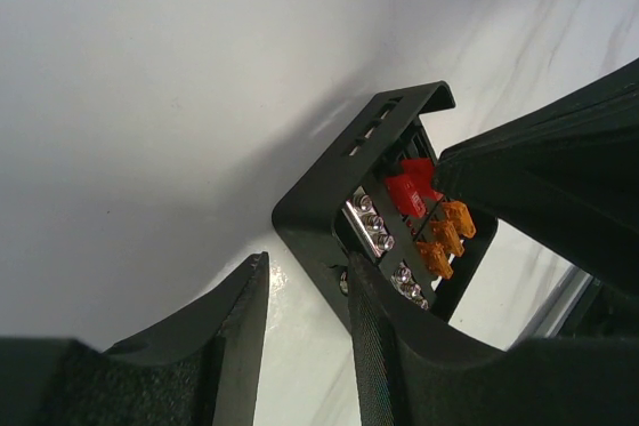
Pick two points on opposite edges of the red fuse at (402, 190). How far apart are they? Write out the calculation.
Real size: about 1.8 cm
Opposite edges: (395, 176), (415, 216)
Apparent size = sqrt((415 - 395)^2 + (216 - 176)^2) = 45 px
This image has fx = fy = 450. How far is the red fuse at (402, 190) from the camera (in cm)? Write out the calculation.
Distance from the camera = focal length * real size / apparent size = 450 * 1.8 / 45 = 18.0 cm
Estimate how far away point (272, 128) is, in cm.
16.6
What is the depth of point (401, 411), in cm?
6.9
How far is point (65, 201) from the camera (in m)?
0.121
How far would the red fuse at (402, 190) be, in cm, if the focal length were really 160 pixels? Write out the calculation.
Distance from the camera = focal length * real size / apparent size = 160 * 1.8 / 45 = 6.4 cm
